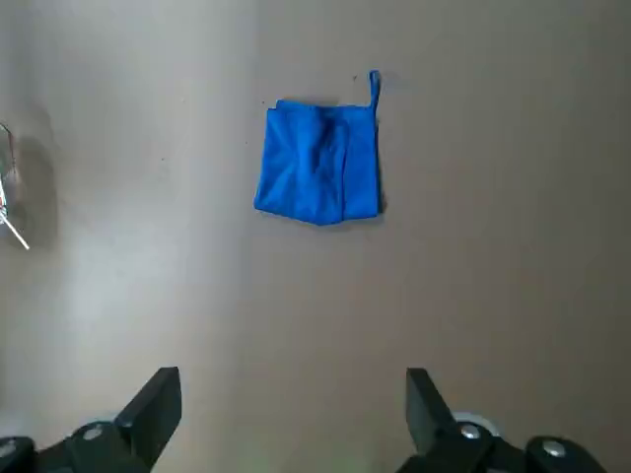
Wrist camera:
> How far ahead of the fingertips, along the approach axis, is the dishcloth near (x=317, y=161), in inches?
13.8 inches.
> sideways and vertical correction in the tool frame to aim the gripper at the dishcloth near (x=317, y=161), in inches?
Right 0.3 inches and up 4.5 inches.
